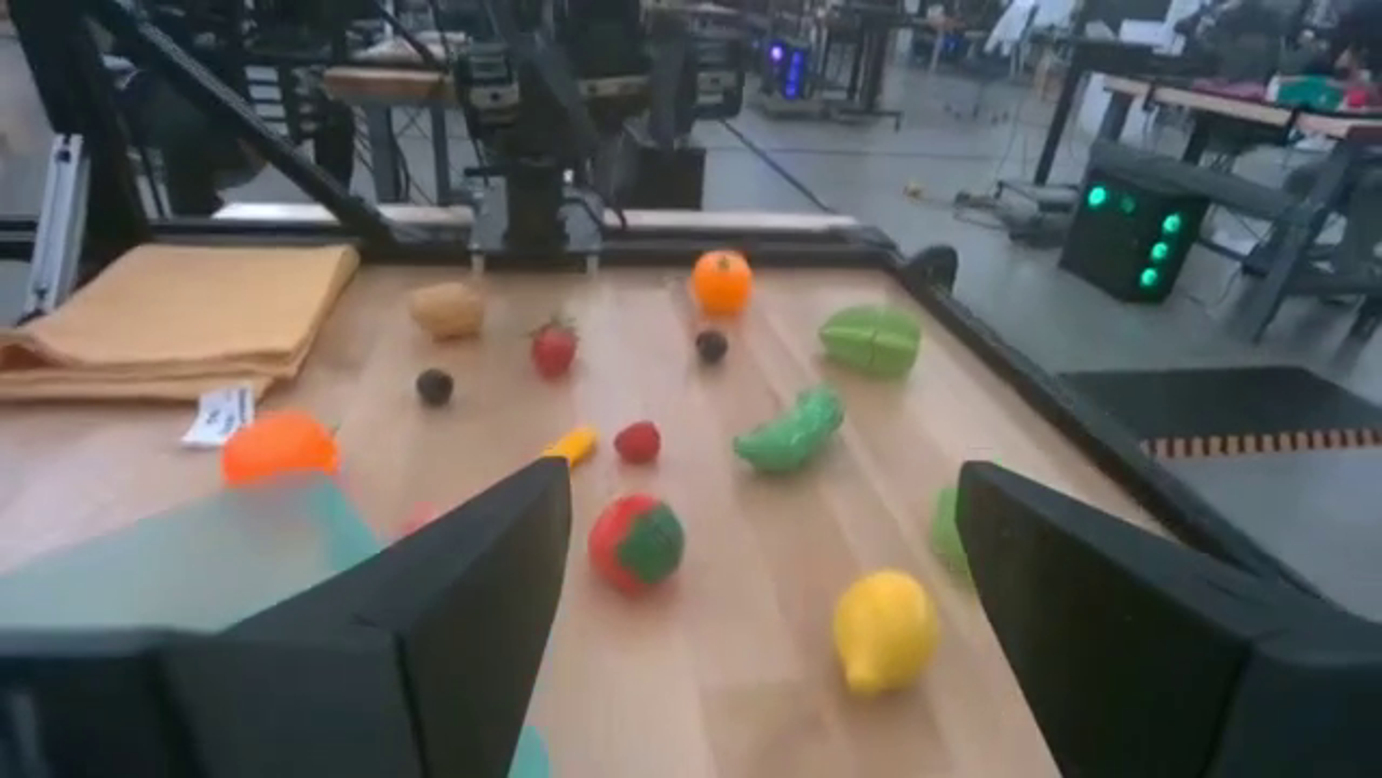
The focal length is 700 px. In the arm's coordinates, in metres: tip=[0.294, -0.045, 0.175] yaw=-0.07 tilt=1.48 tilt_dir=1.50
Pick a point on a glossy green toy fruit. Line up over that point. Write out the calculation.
Glossy green toy fruit: at (871, 333)
Going straight down, the gripper lands: below the image
Gap right in the image ~ 0.138 m
Gap up in the image ~ 0.407 m
Image right, in the arm's axes = (cos(yaw), sin(yaw)) = (cos(-0.07), sin(-0.07)) = (0.998, -0.070)
Image up, in the arm's axes = (-sin(yaw), cos(yaw)) = (0.070, 0.998)
Move = gap right * image right + gap up * image up = 0.138 * (0.998, -0.070) + 0.407 * (0.070, 0.998) = (0.166, 0.397) m
Goal = tip + move = (0.294, -0.045) + (0.166, 0.397) = (0.460, 0.352) m
Length of the move = sqrt(0.166**2 + 0.397**2) = 0.430 m
Lined up to begin with (within 0.02 m)? 0.430 >= 0.02, so no
